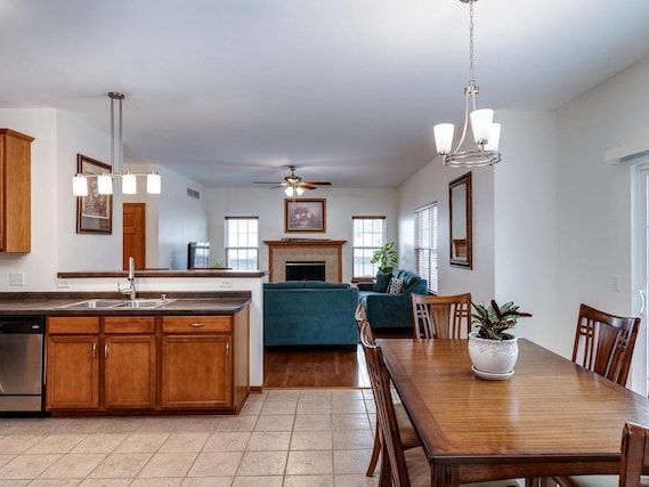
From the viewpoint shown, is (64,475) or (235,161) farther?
(235,161)

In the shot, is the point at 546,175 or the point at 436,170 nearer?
the point at 546,175

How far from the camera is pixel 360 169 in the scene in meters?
6.88

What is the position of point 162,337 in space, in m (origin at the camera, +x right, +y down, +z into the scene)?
(-1.26, 0.73, 3.25)

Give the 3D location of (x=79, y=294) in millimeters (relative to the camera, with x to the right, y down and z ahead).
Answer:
(-2239, 469, 3821)

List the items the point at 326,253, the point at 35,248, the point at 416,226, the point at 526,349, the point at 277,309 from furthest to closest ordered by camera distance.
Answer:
the point at 326,253, the point at 416,226, the point at 277,309, the point at 35,248, the point at 526,349

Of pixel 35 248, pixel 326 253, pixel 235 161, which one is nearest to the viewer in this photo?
pixel 35 248

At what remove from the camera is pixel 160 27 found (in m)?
2.37

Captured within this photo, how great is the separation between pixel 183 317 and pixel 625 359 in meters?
2.85

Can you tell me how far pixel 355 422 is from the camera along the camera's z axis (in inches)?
124

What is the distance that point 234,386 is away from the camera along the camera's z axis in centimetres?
326

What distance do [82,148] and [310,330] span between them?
3.23 metres

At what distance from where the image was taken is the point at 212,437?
296cm

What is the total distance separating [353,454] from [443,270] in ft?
11.1

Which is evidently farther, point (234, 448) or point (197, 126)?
point (197, 126)

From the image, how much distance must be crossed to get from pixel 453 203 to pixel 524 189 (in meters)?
1.17

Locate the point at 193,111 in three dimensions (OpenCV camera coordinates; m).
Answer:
(-1.22, -1.23, 3.87)

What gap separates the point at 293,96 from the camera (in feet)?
11.3

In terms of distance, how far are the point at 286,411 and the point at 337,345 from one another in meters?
2.05

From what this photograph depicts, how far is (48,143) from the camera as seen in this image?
3.80 m

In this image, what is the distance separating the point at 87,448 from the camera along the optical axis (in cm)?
282

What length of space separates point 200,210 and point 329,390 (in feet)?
18.8

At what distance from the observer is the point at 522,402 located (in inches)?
62.0
